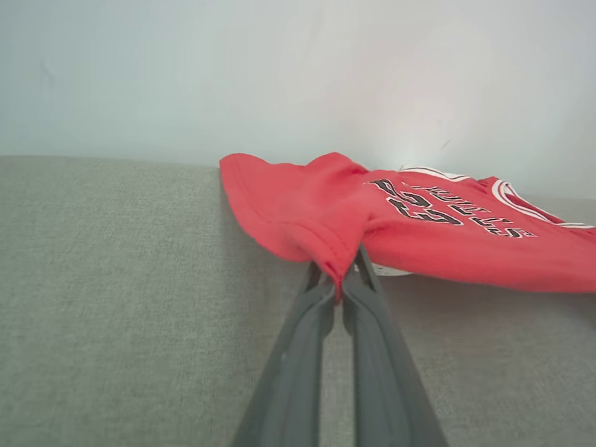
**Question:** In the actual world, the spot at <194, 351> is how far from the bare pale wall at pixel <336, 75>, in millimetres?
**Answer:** 363 millimetres

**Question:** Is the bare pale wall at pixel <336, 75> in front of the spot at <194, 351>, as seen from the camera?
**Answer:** nope

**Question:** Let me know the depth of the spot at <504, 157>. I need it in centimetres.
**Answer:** 51.4 centimetres

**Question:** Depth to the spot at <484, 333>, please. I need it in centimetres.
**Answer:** 19.2 centimetres

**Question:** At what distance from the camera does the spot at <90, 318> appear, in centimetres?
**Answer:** 17.0 centimetres

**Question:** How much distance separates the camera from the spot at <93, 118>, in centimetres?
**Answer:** 39.9 centimetres

